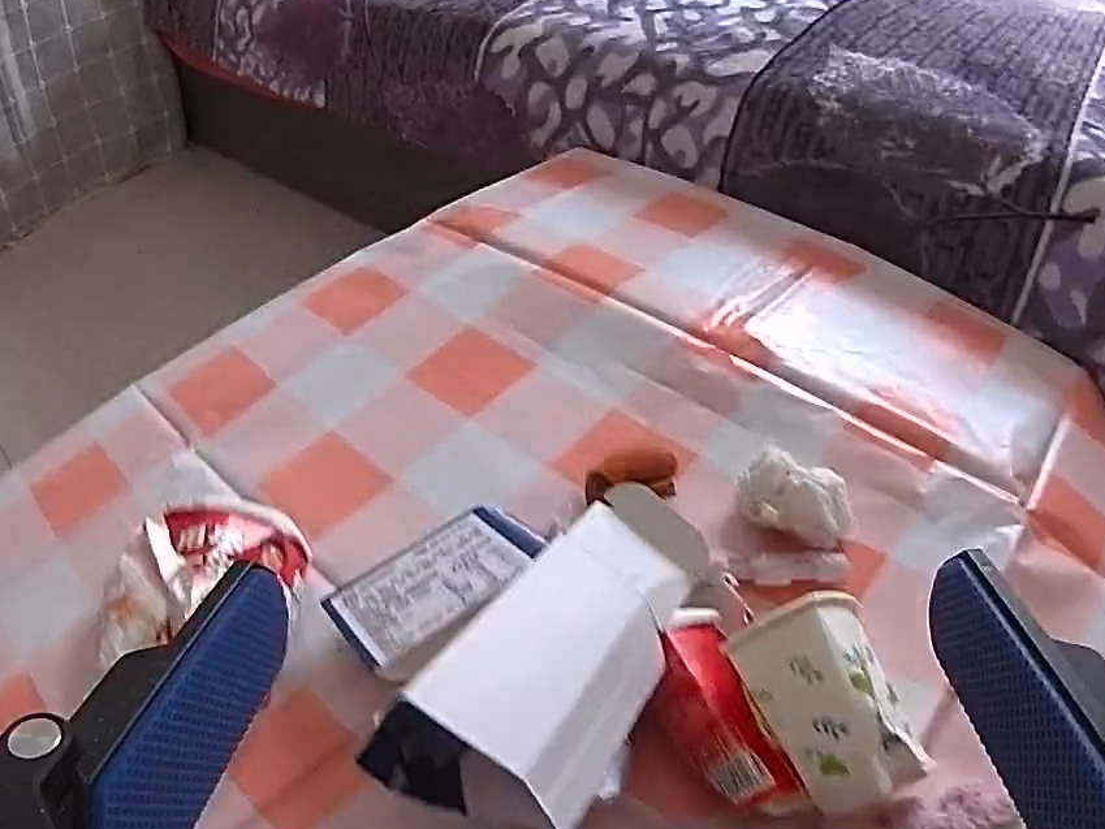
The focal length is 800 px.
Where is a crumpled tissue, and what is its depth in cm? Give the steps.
Pixel: (795, 492)
Edges: (740, 477), (853, 520)
Size in the image = √((853 - 740)² + (520 - 477)²) = 121 px
Real size ≈ 5.8 cm
Distance = focal length × real size / size in the image = 800 × 5.8 / 121 = 38.3 cm
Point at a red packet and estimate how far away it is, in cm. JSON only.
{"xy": [717, 713], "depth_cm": 26.9}
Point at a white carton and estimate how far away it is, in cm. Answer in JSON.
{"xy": [548, 655], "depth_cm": 24.0}
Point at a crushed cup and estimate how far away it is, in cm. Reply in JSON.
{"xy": [834, 694], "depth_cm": 25.4}
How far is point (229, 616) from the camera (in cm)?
9.2
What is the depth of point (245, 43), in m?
1.012
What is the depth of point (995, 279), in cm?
53.4
